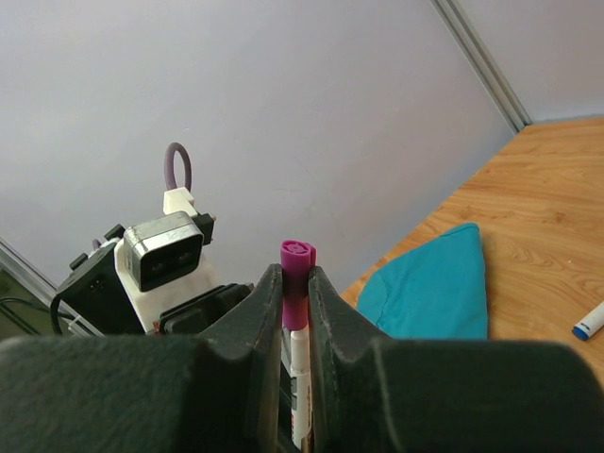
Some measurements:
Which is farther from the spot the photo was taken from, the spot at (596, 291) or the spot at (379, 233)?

The spot at (379, 233).

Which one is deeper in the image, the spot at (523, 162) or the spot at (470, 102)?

The spot at (470, 102).

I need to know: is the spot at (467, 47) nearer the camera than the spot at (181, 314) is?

No.

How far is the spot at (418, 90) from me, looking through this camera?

0.810 m.

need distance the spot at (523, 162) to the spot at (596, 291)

0.377 m.

